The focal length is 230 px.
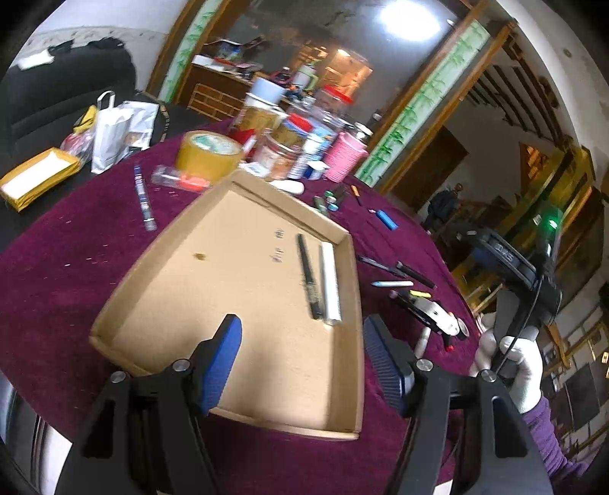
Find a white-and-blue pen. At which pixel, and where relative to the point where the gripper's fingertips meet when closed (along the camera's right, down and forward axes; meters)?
(392, 284), offset (0.165, 0.017, 0.276)

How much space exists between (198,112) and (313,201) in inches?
46.29

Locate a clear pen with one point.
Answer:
(143, 198)

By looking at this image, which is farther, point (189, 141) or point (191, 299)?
point (189, 141)

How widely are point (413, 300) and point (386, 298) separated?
84mm

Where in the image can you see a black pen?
(309, 280)

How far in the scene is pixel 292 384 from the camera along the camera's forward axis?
0.613 ft

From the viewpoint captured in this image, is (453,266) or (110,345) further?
(453,266)

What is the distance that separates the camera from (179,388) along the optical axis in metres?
0.06

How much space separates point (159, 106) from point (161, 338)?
1.31m

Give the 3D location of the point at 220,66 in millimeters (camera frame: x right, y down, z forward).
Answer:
(-456, -1062, 927)

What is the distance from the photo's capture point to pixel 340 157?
0.59m

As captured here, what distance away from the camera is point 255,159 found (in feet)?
1.32

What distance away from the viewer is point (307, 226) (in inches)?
14.53

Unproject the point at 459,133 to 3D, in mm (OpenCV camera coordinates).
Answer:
(3268, -2545, 3570)

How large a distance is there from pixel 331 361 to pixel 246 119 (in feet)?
1.39

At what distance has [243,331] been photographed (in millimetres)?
199

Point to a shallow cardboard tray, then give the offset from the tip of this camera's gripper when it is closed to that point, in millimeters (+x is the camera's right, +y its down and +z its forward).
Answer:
[182, 289], offset (-110, -4, 63)

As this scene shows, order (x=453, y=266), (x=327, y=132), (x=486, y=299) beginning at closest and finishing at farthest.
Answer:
1. (x=327, y=132)
2. (x=486, y=299)
3. (x=453, y=266)

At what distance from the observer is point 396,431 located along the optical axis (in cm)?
19.5

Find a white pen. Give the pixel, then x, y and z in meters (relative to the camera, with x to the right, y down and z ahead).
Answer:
(330, 284), at (0.035, 0.036, 0.297)

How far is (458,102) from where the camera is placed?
3.163ft

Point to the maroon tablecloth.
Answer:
[56,274]
